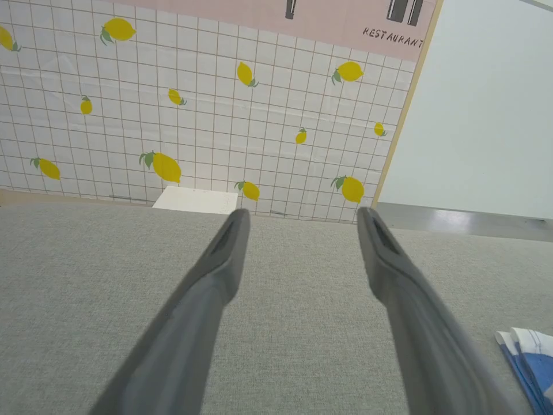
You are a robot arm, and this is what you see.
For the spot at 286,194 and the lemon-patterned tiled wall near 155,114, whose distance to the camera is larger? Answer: the spot at 286,194
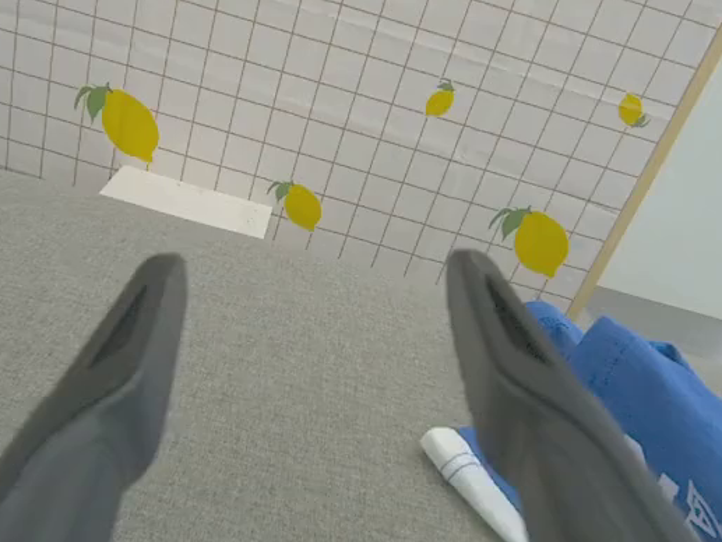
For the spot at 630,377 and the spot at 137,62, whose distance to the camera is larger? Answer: the spot at 137,62
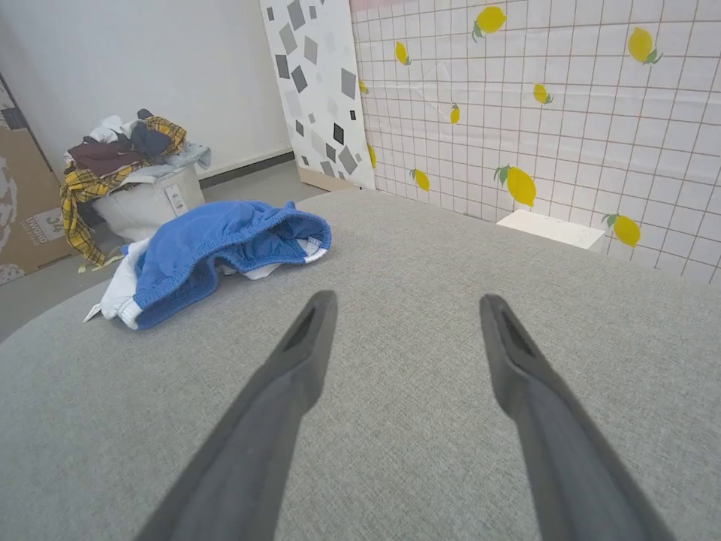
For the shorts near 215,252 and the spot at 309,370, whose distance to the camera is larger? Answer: the shorts near 215,252
